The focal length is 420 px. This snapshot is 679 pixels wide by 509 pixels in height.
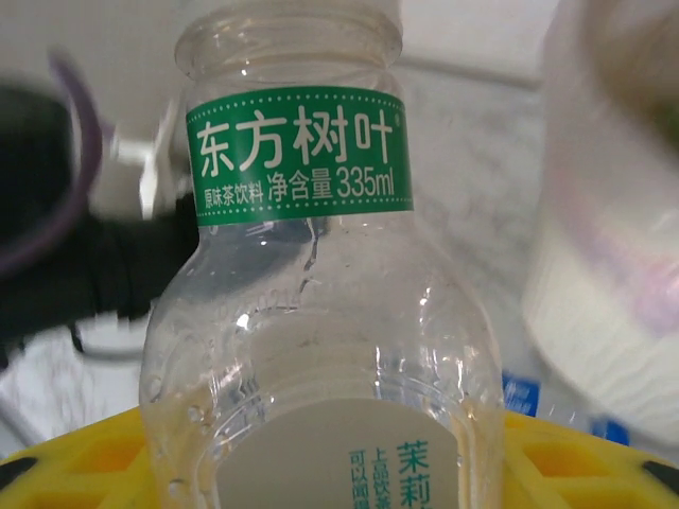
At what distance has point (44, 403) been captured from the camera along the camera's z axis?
0.49 meters

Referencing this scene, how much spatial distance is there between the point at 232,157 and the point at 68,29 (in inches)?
23.45

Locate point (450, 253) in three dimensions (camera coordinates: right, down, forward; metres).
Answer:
(0.129, -0.005, 0.485)

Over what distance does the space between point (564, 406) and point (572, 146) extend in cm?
24.3

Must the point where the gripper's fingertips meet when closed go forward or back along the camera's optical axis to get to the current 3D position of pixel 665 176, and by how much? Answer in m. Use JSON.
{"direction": "forward", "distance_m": 0.049}

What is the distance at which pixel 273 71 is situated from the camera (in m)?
0.08

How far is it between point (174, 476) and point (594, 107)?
189 millimetres

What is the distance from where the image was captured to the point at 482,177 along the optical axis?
53.1 centimetres

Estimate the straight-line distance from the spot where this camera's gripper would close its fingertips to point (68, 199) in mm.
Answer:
156

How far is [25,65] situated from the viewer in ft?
1.59

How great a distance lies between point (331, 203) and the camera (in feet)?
0.25

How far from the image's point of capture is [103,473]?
0.06 metres

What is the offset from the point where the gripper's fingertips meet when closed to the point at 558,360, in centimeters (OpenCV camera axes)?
(18.0, 4.8, 24.8)

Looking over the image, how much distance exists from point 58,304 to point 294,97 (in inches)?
7.39

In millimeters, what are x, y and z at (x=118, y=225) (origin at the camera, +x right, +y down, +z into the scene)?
(-121, -18, 227)

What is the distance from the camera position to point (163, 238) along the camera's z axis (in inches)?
9.33

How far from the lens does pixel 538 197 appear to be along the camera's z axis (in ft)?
1.64

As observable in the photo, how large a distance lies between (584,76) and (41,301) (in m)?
0.27

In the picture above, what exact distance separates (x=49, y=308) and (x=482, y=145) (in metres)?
0.52

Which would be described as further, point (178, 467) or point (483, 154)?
point (483, 154)

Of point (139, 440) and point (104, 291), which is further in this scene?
point (104, 291)

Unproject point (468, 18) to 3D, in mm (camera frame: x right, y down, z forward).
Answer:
(184, -341, 589)

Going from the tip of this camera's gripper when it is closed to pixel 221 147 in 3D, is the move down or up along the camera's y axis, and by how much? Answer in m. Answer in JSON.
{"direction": "up", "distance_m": 0.057}

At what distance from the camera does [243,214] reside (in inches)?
3.08

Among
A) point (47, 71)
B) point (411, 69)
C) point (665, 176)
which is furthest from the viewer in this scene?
point (411, 69)

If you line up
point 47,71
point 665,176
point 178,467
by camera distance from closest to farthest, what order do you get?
point 178,467
point 665,176
point 47,71

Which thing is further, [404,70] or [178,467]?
[404,70]
